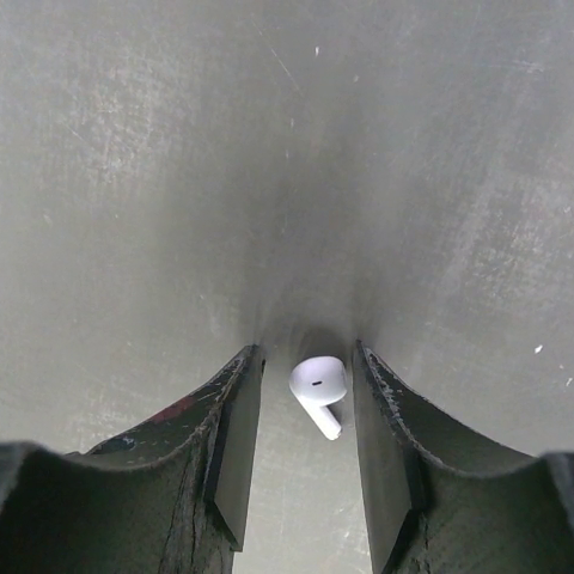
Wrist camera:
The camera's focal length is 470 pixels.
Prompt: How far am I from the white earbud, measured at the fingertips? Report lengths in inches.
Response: 0.4in

